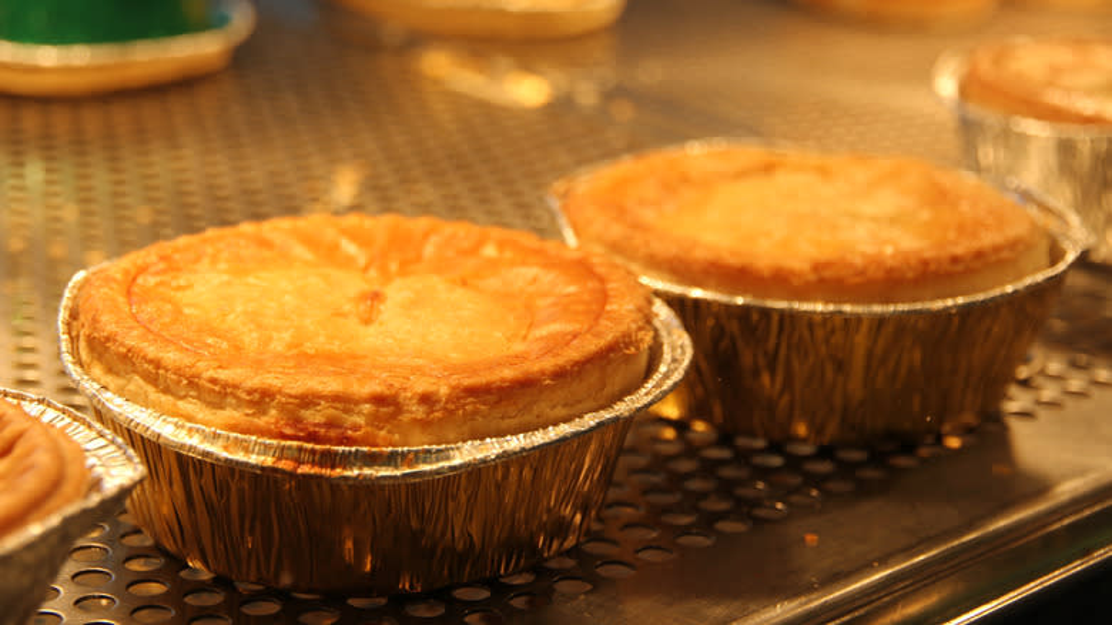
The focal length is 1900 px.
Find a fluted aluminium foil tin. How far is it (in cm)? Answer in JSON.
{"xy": [371, 491], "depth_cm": 35.7}
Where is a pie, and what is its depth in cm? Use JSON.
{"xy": [365, 330], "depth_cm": 39.2}
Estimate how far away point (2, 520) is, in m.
0.310
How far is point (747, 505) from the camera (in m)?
0.420
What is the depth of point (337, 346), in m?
0.381
